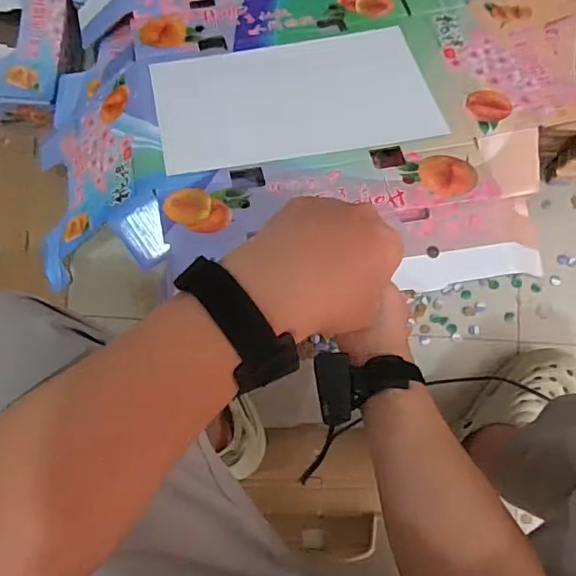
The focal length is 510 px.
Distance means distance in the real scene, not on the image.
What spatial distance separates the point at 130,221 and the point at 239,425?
0.337m

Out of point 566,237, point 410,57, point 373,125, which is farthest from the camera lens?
point 566,237

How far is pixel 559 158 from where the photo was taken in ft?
3.006

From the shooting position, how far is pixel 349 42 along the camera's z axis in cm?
76.4

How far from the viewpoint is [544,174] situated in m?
0.947

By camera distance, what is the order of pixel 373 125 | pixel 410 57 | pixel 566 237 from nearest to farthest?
1. pixel 373 125
2. pixel 410 57
3. pixel 566 237

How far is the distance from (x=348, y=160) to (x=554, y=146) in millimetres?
410

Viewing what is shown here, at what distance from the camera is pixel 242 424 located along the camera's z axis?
2.464ft

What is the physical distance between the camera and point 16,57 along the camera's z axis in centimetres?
85.2

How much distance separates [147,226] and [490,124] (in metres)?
0.456

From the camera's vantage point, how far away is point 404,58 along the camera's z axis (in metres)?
0.761

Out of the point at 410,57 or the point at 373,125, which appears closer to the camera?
the point at 373,125

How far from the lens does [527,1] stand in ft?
2.771

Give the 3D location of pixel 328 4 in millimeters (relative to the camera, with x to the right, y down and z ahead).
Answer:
(52, -427, 830)

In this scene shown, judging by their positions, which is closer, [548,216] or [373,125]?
[373,125]

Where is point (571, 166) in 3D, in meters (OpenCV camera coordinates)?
(0.451, -0.192, 0.919)

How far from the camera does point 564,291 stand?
3.007ft

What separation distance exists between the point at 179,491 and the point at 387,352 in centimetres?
26.2

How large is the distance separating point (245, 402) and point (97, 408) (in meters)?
0.581

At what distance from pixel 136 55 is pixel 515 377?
746mm

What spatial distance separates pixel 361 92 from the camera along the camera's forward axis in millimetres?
714

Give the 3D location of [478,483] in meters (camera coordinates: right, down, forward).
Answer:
(0.150, 0.160, 0.425)
